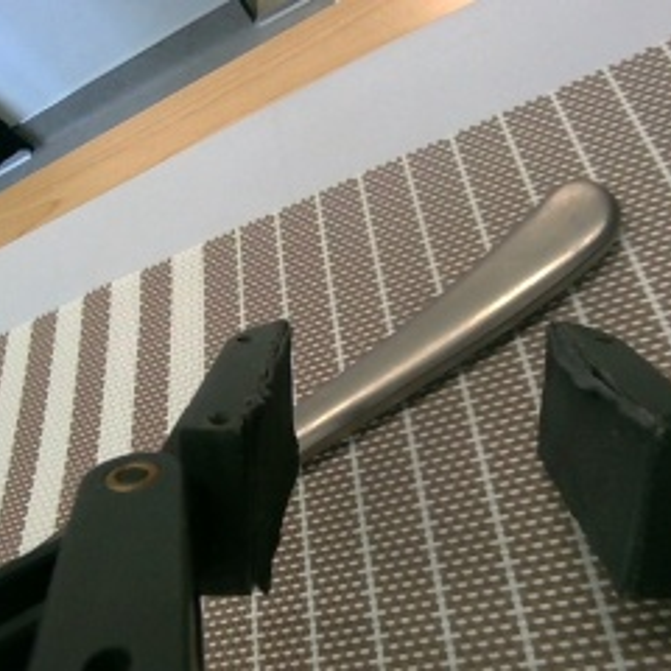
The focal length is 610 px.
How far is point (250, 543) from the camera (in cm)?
7.6
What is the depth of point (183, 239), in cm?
18.2
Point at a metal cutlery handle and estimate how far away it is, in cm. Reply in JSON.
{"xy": [557, 244], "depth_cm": 12.1}
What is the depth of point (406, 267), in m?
0.14
